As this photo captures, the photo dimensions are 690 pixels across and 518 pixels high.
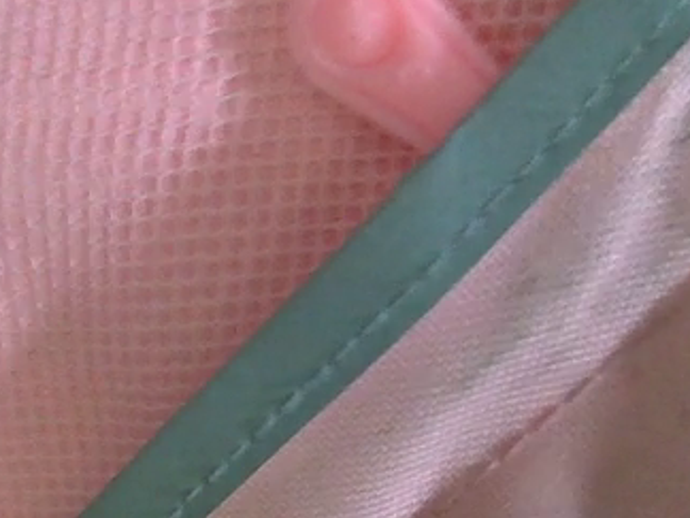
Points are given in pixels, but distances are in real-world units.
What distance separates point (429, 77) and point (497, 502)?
42 millimetres

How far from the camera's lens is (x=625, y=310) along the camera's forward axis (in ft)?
0.249

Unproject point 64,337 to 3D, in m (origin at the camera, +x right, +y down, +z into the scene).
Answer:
(-0.030, 0.009, 0.093)

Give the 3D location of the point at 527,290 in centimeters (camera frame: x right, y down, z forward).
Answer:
(1.7, 0.3, 7.6)

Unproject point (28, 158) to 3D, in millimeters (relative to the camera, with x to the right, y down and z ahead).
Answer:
(-32, -10, 88)

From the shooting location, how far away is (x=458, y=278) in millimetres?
77

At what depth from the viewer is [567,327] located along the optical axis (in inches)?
3.02

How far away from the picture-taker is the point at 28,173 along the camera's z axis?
0.088 metres

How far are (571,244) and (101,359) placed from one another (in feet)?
0.169

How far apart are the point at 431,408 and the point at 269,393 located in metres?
0.016

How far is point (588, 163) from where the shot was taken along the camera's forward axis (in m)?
0.074

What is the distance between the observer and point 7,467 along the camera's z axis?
0.097m

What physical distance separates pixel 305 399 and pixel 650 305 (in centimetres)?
3.4

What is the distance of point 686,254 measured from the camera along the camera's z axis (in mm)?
74

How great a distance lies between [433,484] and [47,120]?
5.3 cm

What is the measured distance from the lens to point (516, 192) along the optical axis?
76 mm

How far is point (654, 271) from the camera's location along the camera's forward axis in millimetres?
75

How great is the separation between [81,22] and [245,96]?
1.8 centimetres
